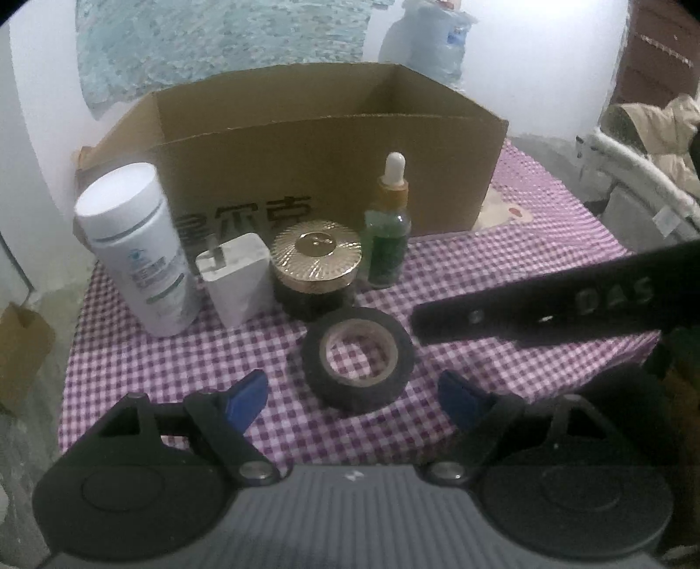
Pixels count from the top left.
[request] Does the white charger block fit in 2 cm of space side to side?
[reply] No
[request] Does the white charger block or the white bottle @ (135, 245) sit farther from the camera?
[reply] Probably the white charger block.
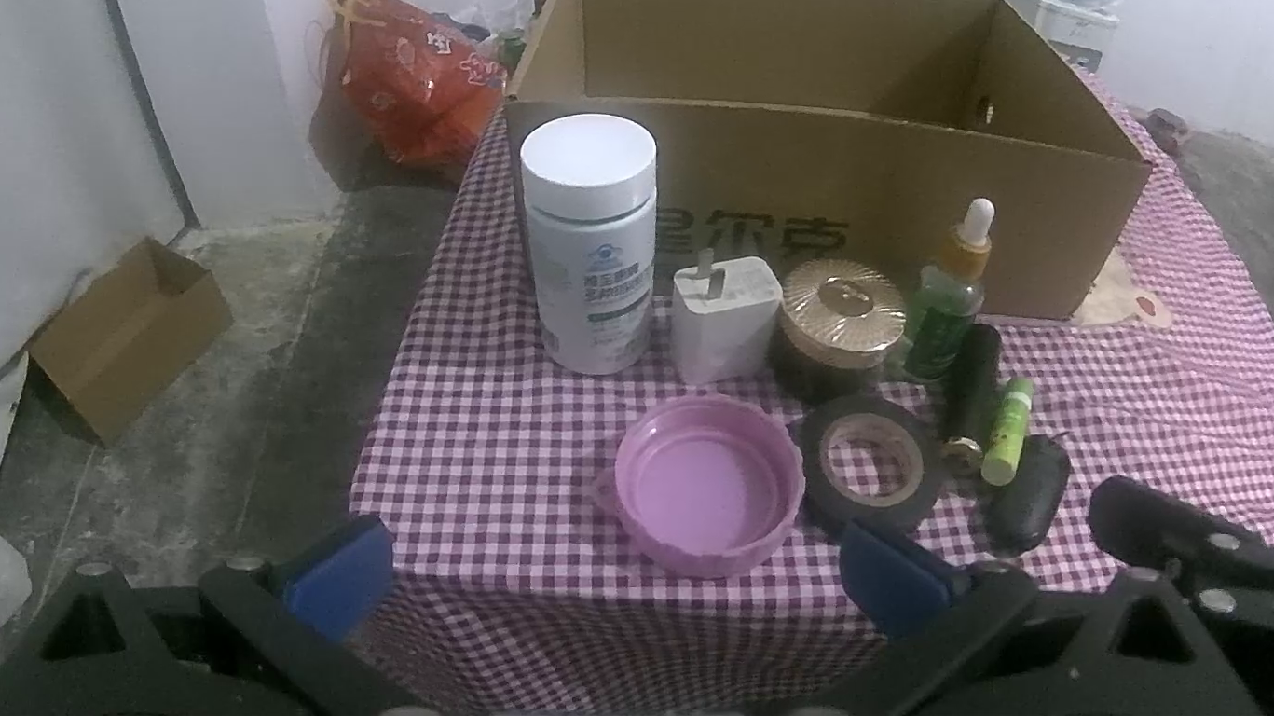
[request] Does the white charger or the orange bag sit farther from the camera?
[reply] Probably the orange bag.
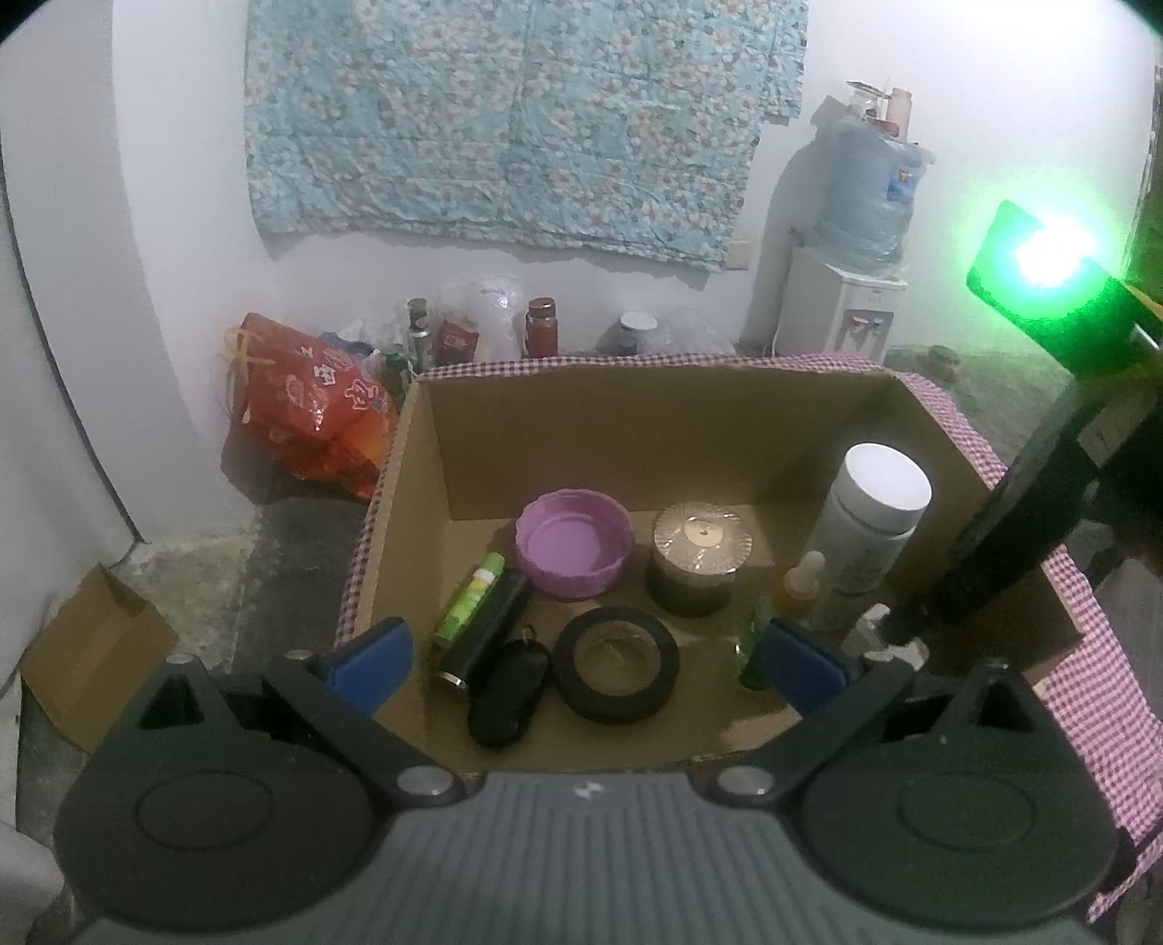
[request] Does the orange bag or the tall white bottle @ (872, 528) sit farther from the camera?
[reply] Probably the orange bag.
